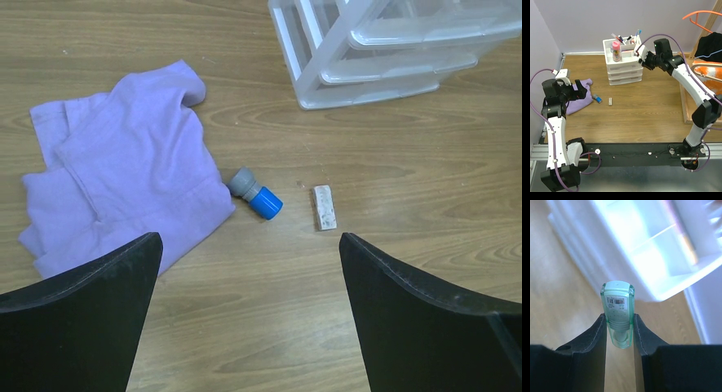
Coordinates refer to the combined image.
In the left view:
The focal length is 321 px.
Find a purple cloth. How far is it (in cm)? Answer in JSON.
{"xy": [123, 184], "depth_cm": 31.9}
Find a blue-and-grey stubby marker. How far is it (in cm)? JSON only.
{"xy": [255, 193], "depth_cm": 35.7}
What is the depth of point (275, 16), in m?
0.432
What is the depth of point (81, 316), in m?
0.086
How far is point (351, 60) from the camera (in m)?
0.332
